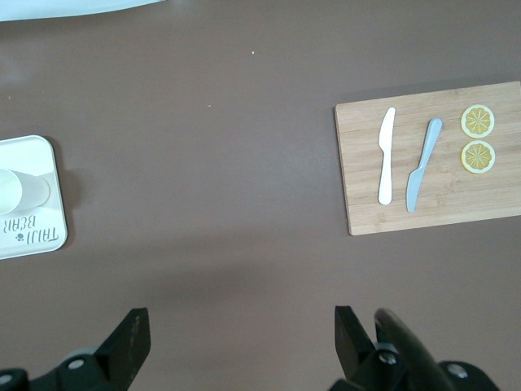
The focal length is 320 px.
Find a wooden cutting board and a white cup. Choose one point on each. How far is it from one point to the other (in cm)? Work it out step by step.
Wooden cutting board: pixel (431, 159), depth ≈ 56.3 cm
White cup: pixel (19, 192), depth ≈ 53.1 cm
Offset in the image plane ≈ 72.1 cm
Depth offset = 56.3 - 53.1 = 3.2 cm
Total distance = sqrt(offset in the image plane^2 + depth offset^2) = sqrt(72.1^2 + 3.2^2) = 72.2 cm
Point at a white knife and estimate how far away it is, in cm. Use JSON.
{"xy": [386, 168], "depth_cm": 56.6}
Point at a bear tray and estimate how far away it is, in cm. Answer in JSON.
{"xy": [37, 232], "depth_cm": 59.7}
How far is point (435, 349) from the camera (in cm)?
58.0
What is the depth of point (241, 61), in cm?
58.3
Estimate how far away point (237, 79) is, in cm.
58.3
